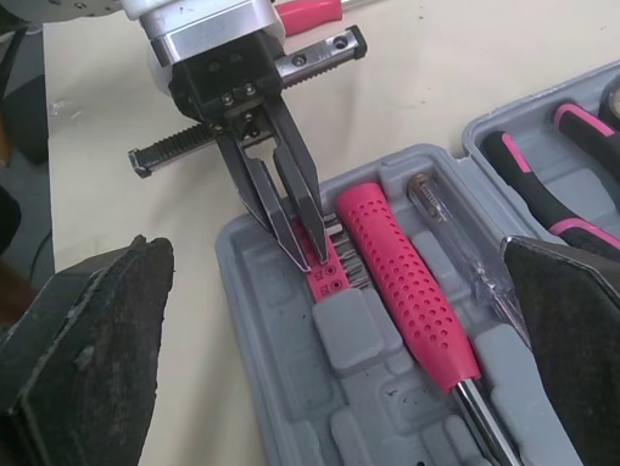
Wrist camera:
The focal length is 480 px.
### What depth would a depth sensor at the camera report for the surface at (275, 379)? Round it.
19 cm

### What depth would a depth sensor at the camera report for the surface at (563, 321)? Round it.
8 cm

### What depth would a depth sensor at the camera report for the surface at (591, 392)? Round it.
7 cm

